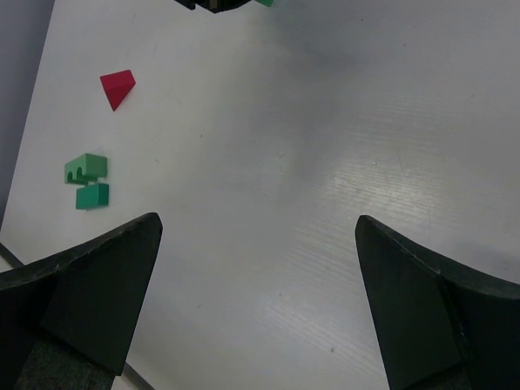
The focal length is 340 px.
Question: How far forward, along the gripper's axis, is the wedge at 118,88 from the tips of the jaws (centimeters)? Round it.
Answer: Approx. 31 cm.

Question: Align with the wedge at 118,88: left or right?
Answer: Easy: left.

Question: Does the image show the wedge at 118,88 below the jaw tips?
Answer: No.

